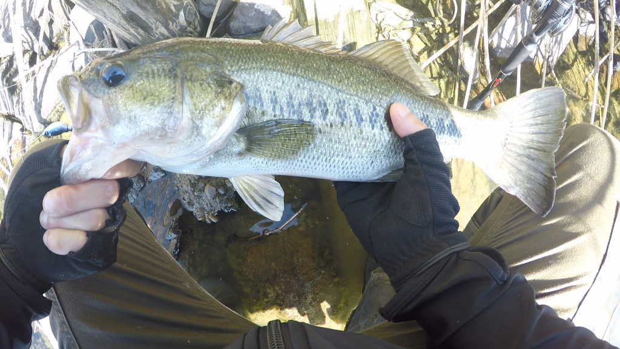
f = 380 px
Would you mind estimating how wide the black fingerless glove at 406,213 is?
4.5 inches
depth check: the largemouth bass vs the wet rock at 161,210, which is farther
the wet rock
Longest side of the largemouth bass — how long?
15.6 inches
Estimate the distance between the camera and the black fingerless glove at 406,213.
12.7 inches
